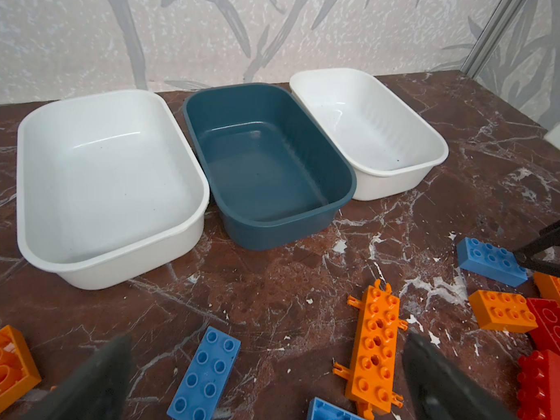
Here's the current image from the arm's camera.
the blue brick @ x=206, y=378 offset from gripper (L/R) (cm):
4.7 to the left
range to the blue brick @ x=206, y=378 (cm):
21.7
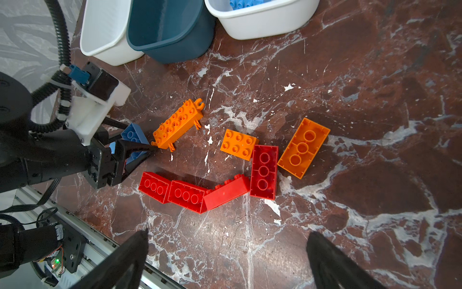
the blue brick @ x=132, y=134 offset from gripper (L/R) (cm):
16.8 to the left
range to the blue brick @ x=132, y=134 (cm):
30.5
